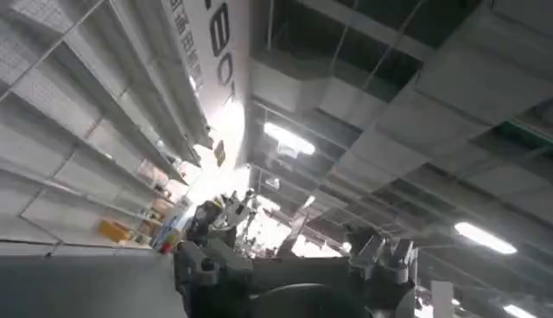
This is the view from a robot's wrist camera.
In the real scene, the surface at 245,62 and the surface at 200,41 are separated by 1.60 m, point to point.
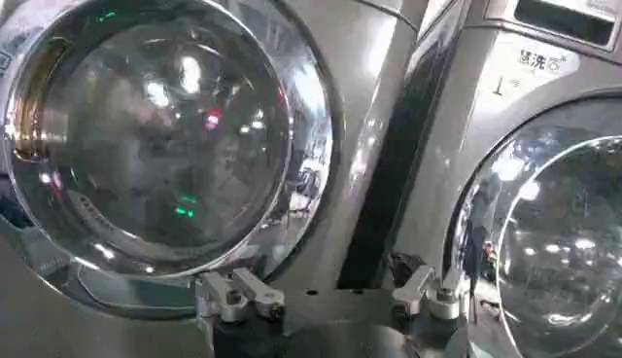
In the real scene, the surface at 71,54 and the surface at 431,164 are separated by 0.64 m, point to point.
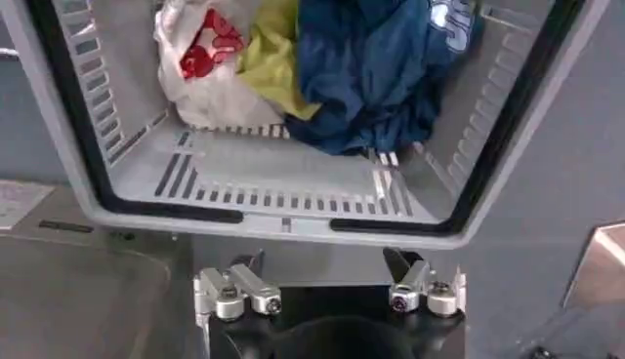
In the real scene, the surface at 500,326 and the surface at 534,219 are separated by 0.38 m, point to point.
